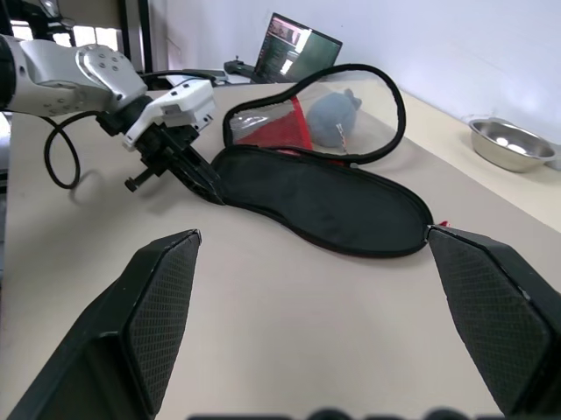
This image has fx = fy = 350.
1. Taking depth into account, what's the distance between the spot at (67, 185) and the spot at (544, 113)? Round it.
Approx. 82cm.
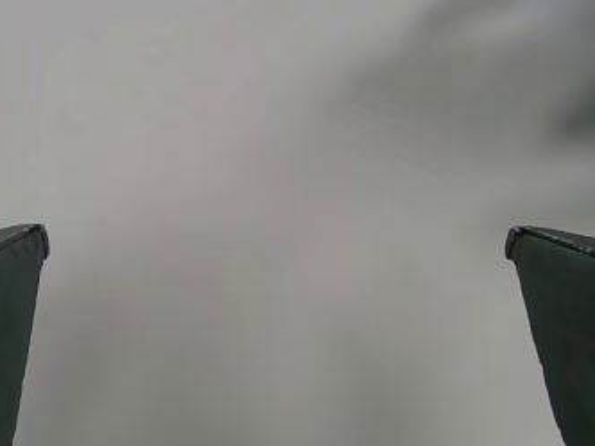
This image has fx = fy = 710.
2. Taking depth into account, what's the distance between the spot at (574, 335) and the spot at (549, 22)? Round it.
Approx. 22cm.
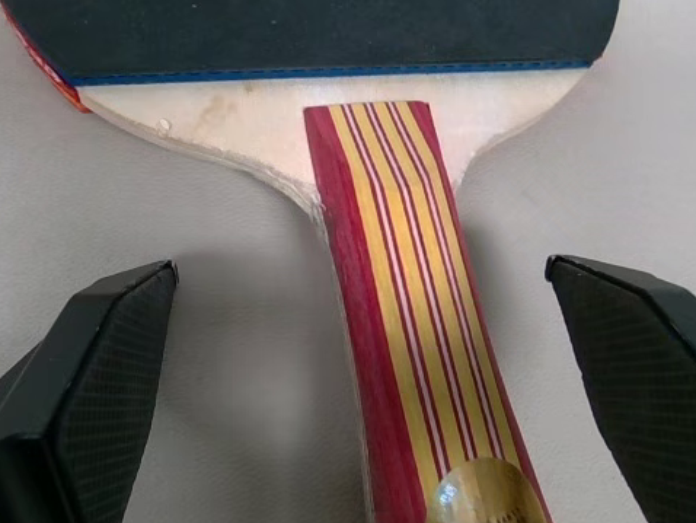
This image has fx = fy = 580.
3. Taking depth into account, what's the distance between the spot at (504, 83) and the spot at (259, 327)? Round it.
Approx. 8cm.
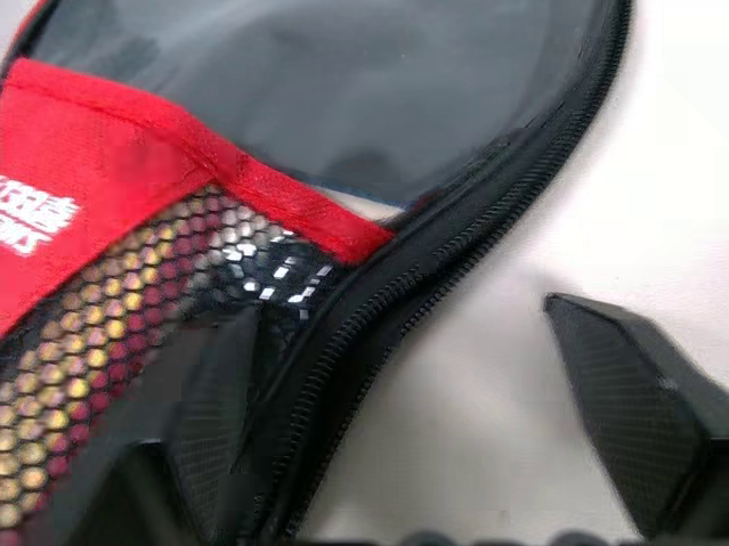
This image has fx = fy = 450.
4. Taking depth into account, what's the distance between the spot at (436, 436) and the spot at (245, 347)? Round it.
Approx. 5cm.
